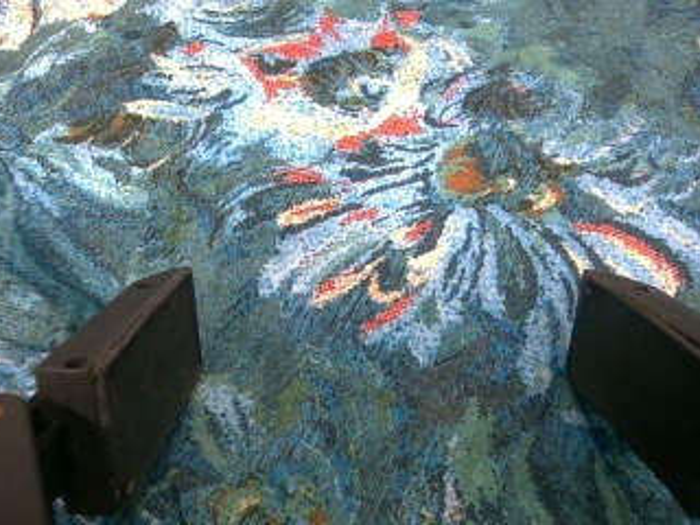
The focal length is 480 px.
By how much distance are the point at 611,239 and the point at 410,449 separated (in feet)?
0.238

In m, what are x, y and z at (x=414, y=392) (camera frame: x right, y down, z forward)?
(0.014, 0.027, 0.101)

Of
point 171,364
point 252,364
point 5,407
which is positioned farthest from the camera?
point 252,364

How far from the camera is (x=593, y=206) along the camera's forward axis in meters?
0.124

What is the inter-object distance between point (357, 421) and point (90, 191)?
92mm

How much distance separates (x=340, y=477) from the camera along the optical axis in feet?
0.303

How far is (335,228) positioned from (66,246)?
68mm

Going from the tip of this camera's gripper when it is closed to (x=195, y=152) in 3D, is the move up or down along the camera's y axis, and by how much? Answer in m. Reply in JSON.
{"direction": "up", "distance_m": 0.037}

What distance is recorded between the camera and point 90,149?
13.2 centimetres

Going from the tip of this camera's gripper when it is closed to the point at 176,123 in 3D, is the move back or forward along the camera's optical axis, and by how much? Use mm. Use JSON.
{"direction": "forward", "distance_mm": 25}

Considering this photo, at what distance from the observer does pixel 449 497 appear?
91mm

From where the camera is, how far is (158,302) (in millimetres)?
74

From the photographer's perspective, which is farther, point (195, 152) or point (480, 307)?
point (195, 152)

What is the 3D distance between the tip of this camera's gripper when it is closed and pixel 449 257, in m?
0.020

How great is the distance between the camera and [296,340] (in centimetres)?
10.6

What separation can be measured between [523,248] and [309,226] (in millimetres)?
53

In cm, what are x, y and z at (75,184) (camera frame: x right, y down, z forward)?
(-7.4, -2.1, 12.6)

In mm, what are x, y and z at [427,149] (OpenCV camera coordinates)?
(22, -31, 133)

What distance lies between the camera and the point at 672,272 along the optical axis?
4.52 inches

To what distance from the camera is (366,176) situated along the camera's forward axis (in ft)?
0.422

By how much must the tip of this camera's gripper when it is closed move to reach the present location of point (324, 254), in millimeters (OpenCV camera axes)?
(-13, -8, 4)

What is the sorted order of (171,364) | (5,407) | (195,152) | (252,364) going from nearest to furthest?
(5,407) → (171,364) → (252,364) → (195,152)

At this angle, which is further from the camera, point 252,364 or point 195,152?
point 195,152

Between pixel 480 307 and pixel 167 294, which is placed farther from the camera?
pixel 480 307

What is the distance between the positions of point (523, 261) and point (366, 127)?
0.058 meters

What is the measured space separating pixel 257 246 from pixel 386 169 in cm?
4.1

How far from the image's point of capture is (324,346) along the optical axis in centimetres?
10.5
